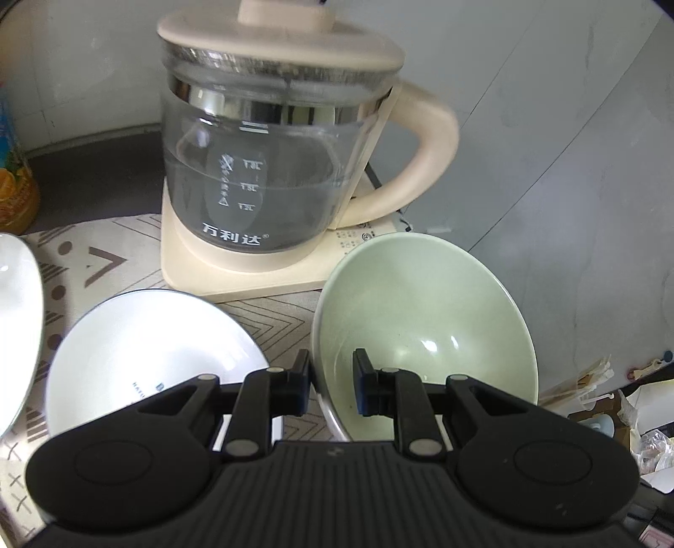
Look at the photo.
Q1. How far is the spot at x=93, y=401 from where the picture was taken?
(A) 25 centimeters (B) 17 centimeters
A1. B

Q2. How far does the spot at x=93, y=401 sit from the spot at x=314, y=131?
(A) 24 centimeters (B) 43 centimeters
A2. A

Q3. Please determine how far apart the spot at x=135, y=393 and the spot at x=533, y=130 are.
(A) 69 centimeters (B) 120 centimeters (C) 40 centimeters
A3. A

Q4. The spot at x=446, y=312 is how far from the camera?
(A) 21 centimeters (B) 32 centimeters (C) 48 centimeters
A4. A

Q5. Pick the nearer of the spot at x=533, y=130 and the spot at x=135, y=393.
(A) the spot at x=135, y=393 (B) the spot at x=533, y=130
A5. A

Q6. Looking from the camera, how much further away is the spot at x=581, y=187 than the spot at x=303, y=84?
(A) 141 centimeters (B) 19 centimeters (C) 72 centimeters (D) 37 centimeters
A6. D

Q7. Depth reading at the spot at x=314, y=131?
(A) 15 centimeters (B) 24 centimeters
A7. A

